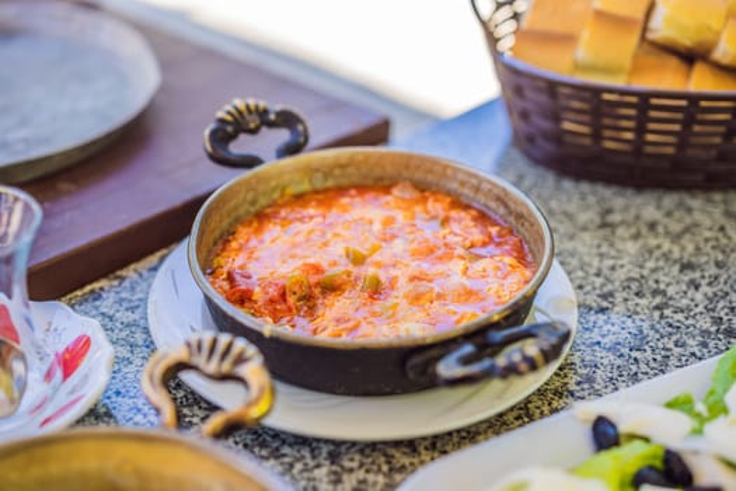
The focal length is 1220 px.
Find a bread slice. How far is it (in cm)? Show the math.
Position in the image: (658, 69)
Edge pixels: (632, 63), (689, 76)
Span in pixels = sqrt((689 - 632)^2 + (76 - 63)^2) = 58 px
Actual span ≈ 3.4 cm
Depth = focal length * actual span / span in pixels = 1220 * 3.4 / 58 = 71.5 cm
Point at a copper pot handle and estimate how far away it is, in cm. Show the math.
Position in the image: (216, 368)
Edge pixels: (143, 372), (271, 385)
Span in pixels = sqrt((271 - 143)^2 + (385 - 372)^2) = 129 px
Actual span ≈ 4.9 cm
Depth = focal length * actual span / span in pixels = 1220 * 4.9 / 129 = 46.3 cm
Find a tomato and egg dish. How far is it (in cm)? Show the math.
Position in the image: (370, 264)
Edge pixels: (210, 264), (533, 261)
Span in pixels = sqrt((533 - 210)^2 + (264 - 261)^2) = 323 px
Actual span ≈ 15.8 cm
Depth = focal length * actual span / span in pixels = 1220 * 15.8 / 323 = 59.7 cm
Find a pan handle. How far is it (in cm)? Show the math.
Position in the image: (492, 354)
Edge pixels: (407, 372), (569, 337)
Span in pixels = sqrt((569 - 407)^2 + (372 - 337)^2) = 166 px
Actual span ≈ 6.6 cm
Depth = focal length * actual span / span in pixels = 1220 * 6.6 / 166 = 48.5 cm
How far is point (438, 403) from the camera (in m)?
0.54
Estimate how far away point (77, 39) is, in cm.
94.6
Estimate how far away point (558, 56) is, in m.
0.73
